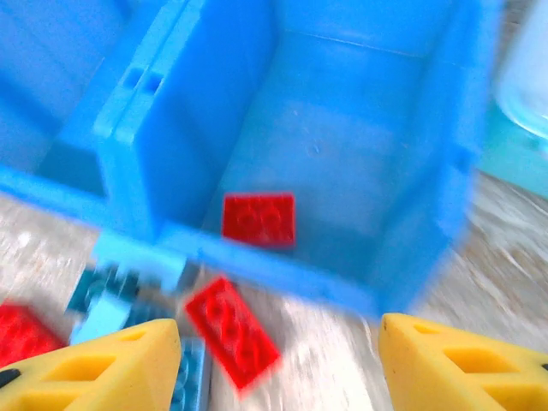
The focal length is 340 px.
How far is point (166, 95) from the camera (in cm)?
16.1
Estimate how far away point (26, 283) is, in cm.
24.5
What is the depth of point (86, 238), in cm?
25.3
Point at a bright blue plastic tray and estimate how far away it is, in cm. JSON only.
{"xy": [345, 104], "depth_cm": 27.1}
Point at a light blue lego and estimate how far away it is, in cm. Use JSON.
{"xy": [109, 310], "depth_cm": 17.1}
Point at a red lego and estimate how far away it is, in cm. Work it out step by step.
Position in the image: (236, 340)
Edges: (201, 290), (260, 374)
Size in pixels = sqrt((260 - 201)^2 + (374 - 290)^2) = 103 px
Physical size ≈ 6.1 cm
Distance = focal length * physical size / size in pixels = 340 * 6.1 / 103 = 20.1 cm
